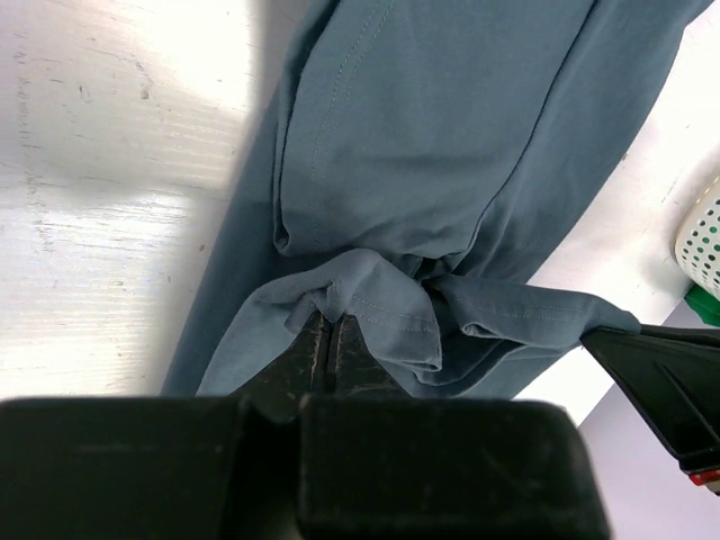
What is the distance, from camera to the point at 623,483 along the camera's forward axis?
0.718m

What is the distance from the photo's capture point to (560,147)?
0.816 feet

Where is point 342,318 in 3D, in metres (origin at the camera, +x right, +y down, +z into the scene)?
(-0.003, 0.014, 0.136)

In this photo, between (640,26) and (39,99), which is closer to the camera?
(39,99)

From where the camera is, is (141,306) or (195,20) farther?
(141,306)

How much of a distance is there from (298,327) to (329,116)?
0.081 metres

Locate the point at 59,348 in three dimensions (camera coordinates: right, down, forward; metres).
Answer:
(-0.117, 0.030, 0.175)

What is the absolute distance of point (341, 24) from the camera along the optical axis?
0.151m

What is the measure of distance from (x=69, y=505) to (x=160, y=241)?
154 mm

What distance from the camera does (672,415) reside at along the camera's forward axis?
0.238 meters

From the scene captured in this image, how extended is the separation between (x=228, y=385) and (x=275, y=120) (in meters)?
0.108

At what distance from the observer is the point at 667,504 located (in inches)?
26.34

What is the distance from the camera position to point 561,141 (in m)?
0.247

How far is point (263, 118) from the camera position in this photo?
163 millimetres

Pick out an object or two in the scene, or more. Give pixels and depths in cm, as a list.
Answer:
- slate-blue t-shirt (449, 146): 20.4 cm
- white lattice basket (707, 237): 41.3 cm

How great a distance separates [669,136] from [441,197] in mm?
237

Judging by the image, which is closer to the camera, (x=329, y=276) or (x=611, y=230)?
(x=329, y=276)

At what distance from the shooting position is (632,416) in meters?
0.699
